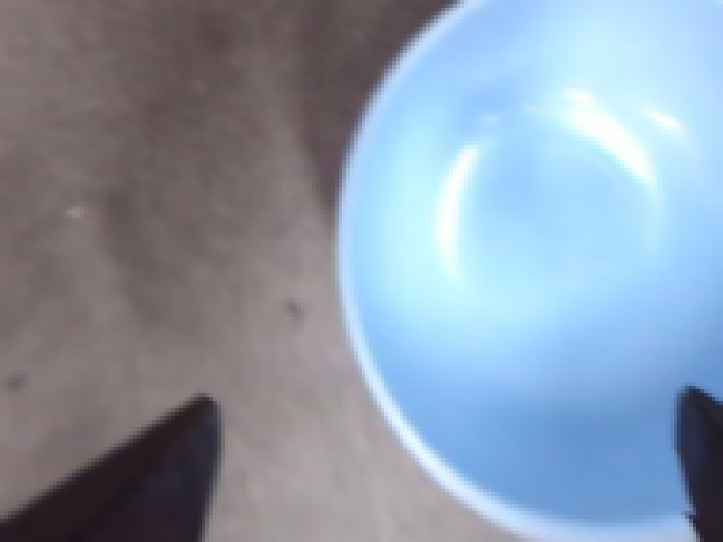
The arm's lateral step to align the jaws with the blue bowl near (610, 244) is 4.6 centimetres to the right.
